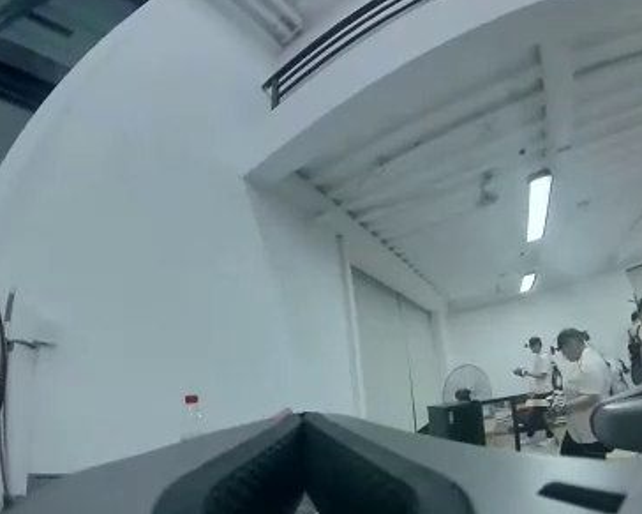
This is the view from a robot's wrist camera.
(1) Who's farther from the camera here, the surface at x=293, y=45 or the surface at x=390, y=83?
Solution: the surface at x=293, y=45
(2) Depth of the surface at x=360, y=380 from the viewer? (in m) Round it.
Solution: 2.0m
(3) How far is the surface at x=325, y=196 from me, looking through this camera? (in m) Round it.
Solution: 2.3m
(4) How far back from the surface at x=73, y=391 is the surface at x=477, y=207 along the optical axis? (in m) Round it.
Solution: 2.0m
